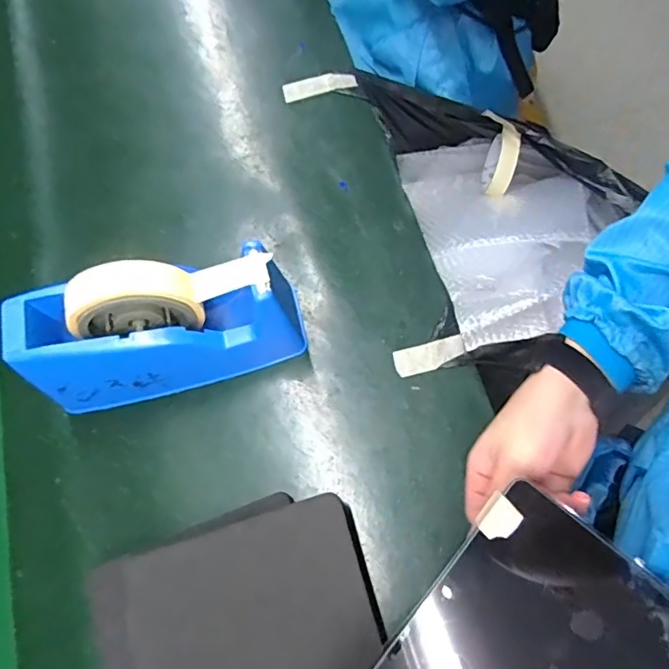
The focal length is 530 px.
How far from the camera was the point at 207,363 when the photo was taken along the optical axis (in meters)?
0.424

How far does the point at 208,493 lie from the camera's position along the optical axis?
427mm

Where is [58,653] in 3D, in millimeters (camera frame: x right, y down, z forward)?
(-195, 230, 393)

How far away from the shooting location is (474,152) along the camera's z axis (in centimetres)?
74.4

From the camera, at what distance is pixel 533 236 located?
0.550 meters

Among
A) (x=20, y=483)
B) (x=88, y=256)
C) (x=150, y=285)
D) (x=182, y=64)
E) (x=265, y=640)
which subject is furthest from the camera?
(x=182, y=64)

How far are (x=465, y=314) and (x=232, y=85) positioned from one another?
1.151 ft

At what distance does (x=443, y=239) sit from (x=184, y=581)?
0.434 meters

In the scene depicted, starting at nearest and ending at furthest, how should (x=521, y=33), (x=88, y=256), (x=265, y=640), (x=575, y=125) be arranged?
1. (x=265, y=640)
2. (x=88, y=256)
3. (x=521, y=33)
4. (x=575, y=125)

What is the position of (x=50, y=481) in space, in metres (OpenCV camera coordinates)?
(-0.225, 0.119, 0.446)

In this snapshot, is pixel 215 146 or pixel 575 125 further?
pixel 575 125

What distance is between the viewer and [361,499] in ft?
1.346

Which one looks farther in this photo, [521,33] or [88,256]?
[521,33]

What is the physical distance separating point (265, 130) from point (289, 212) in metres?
0.104

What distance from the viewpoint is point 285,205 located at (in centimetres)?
53.1

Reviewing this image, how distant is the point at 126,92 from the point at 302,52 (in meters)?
0.190

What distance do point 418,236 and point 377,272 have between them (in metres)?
0.055

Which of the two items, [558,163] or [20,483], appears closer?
[20,483]

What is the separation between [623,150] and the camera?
1.334 m

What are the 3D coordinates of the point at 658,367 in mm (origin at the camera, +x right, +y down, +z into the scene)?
(228, 23, 344)

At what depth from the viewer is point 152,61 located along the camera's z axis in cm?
59.6

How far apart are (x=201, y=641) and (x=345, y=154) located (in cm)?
43.8

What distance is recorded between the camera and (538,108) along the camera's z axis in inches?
52.12
